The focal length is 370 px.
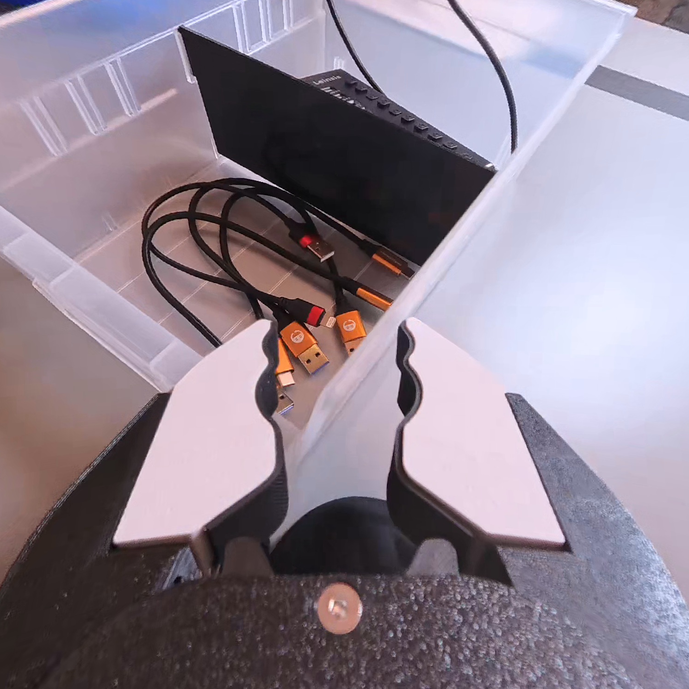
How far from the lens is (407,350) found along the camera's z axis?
0.121 metres

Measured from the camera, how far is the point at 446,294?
23.3 centimetres

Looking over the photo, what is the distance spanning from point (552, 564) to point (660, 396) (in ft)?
0.682

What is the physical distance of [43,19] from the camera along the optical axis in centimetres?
16.1

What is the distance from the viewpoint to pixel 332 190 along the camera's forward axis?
22.5 centimetres

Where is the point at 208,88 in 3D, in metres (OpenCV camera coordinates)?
(-0.078, -0.147, 0.214)

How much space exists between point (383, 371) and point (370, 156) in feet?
0.365

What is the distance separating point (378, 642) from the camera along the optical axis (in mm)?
46

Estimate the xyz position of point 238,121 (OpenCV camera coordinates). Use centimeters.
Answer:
(-6.3, -13.3, 22.2)

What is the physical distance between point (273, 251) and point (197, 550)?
0.201m

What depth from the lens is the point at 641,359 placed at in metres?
0.220

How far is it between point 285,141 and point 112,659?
0.230 metres

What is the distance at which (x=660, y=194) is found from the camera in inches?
11.59

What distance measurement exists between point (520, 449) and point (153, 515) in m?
0.072

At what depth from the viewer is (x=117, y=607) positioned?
0.052 meters

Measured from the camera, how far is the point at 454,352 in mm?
108

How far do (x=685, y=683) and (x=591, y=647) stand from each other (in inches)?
0.49

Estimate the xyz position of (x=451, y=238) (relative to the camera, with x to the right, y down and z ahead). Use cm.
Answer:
(4.0, -4.0, 14.0)
